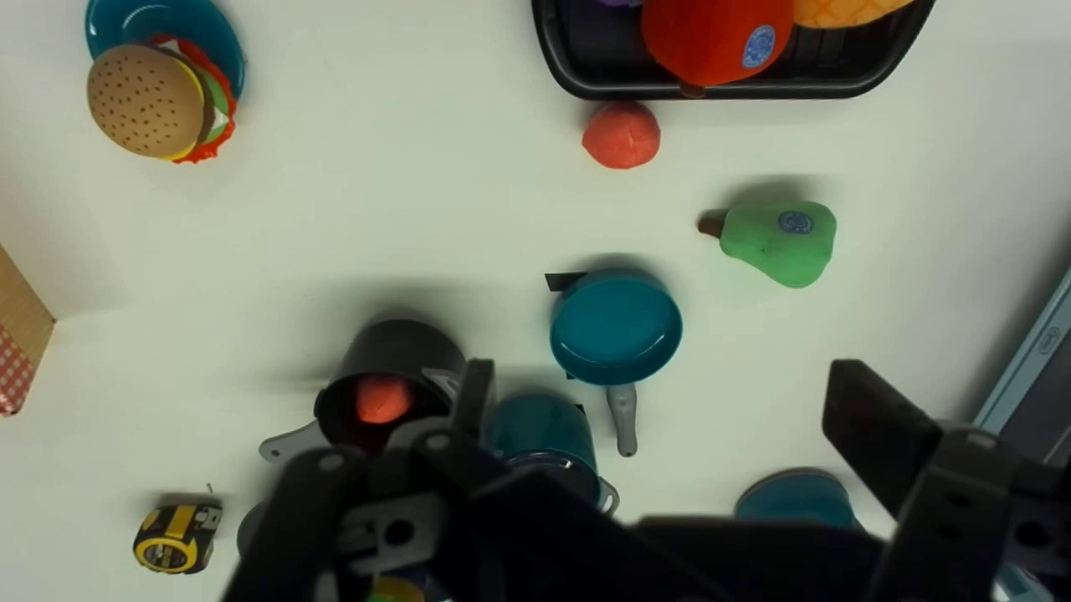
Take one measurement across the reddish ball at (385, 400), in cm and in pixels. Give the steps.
Real span: about 4.8 cm
Edge pixels: (356, 400), (412, 400)
Span in pixels = 412 - 356 = 56 px
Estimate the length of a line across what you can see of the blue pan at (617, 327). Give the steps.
Real span: about 10.4 cm
Edge pixels: (585, 381), (680, 315)
Span in pixels = sqrt((680 - 585)^2 + (381 - 315)^2) = 116 px
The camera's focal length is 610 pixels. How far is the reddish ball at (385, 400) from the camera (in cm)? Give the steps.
Distance = focal length * real span / span in pixels = 610 * 4.8 / 56 = 52.3 cm
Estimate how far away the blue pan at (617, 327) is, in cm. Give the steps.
Distance = focal length * real span / span in pixels = 610 * 10.4 / 116 = 54.7 cm
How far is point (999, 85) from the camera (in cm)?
44.8
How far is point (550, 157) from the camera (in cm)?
46.5
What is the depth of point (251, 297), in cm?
52.3
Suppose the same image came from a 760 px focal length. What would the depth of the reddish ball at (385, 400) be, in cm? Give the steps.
Distance = focal length * real span / span in pixels = 760 * 4.8 / 56 = 65.1 cm
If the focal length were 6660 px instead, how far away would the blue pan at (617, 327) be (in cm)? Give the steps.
Distance = focal length * real span / span in pixels = 6660 * 10.4 / 116 = 597.1 cm
